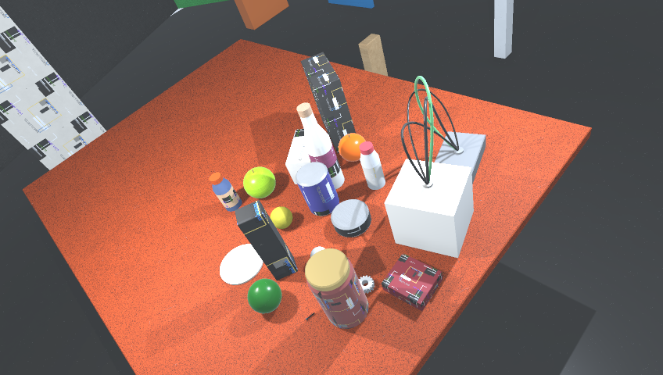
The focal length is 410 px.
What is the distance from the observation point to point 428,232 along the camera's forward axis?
763mm

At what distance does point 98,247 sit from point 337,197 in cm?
66.9

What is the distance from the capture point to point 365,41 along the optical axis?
2095 mm

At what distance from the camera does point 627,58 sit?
2218mm

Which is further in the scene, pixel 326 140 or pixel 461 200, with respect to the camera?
pixel 326 140

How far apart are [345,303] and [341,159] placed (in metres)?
0.47

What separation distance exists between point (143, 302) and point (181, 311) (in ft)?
0.37

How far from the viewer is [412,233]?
792 millimetres

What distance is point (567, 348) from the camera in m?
1.35

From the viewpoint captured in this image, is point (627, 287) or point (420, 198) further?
point (627, 287)

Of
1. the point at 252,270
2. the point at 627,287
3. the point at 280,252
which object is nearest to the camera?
the point at 280,252

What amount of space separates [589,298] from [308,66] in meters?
1.25

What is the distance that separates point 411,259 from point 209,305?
0.43 metres

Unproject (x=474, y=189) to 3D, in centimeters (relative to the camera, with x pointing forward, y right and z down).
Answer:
(88.7, 30.8, 0.4)

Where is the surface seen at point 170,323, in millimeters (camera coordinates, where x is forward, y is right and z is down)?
(866, -340, 287)

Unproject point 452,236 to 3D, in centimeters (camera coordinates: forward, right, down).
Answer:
(74.0, 21.7, 8.8)

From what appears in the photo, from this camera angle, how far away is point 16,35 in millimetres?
2068

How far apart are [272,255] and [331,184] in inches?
8.23

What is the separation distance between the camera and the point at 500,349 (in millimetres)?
1407

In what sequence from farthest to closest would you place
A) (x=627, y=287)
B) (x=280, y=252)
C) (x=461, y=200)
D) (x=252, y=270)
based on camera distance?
(x=627, y=287) → (x=252, y=270) → (x=280, y=252) → (x=461, y=200)

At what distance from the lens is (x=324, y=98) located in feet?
3.19

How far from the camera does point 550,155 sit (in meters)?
0.89

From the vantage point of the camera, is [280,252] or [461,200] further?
[280,252]
